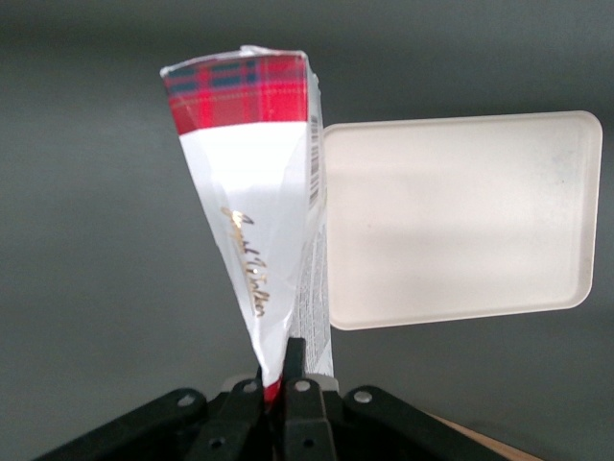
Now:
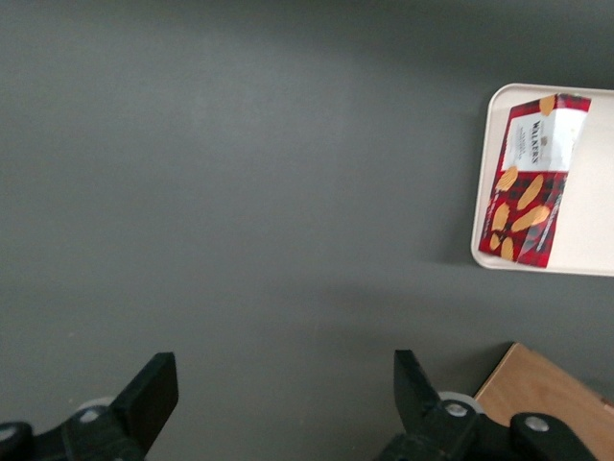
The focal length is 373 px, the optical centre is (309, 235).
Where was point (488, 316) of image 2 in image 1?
[357, 378]
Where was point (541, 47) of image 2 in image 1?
[360, 75]
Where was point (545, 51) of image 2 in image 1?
[365, 79]
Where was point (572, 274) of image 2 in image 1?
[440, 318]
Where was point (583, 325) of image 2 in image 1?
[461, 369]
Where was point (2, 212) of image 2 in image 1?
out of view
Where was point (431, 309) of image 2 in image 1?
hidden
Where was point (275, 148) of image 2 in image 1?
[73, 233]
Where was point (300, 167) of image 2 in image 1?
[107, 250]
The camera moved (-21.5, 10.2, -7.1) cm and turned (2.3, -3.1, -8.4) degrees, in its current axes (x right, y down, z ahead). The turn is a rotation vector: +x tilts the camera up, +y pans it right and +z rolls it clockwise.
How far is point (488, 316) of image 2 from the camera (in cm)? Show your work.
Match in image 1: (357, 378)
Lens distortion: small
With the camera's turn undone = (357, 378) rotated by (-2.3, 3.1, 8.4) degrees = (355, 404)
Shift in x = 355 − 488 = -133 px
Pixels from centre = 355 − 309 = 46 px
Depth = (focal length × move right − pixels from centre × move ahead) ÷ shift = (373 × (-21.5) − 46 × (-7.1)) ÷ (-133) = (-8019.5 − (-326.6)) ÷ (-133) = -7692.9 ÷ (-133) = 57.8 cm
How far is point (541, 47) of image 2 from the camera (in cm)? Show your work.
Match in image 1: (360, 75)
Lens distortion: small
With the camera's turn undone = (360, 75) rotated by (-2.3, 3.1, 8.4) degrees = (401, 101)
Shift in x = 401 − 541 = -140 px
Pixels from centre = 401 − 309 = 92 px
Depth = (focal length × move right − pixels from centre × move ahead) ÷ shift = (373 × (-21.5) − 92 × (-7.1)) ÷ (-140) = (-8019.5 − (-653.2)) ÷ (-140) = -7366.3 ÷ (-140) = 52.6 cm
